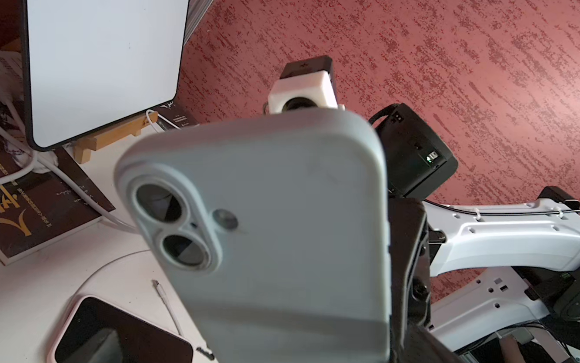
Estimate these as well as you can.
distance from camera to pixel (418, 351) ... 92 millimetres
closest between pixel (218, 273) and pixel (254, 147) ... Pixel (254, 147)
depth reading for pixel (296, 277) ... 86 millimetres
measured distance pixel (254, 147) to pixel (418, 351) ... 75 millimetres
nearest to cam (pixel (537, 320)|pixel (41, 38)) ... Pixel (41, 38)
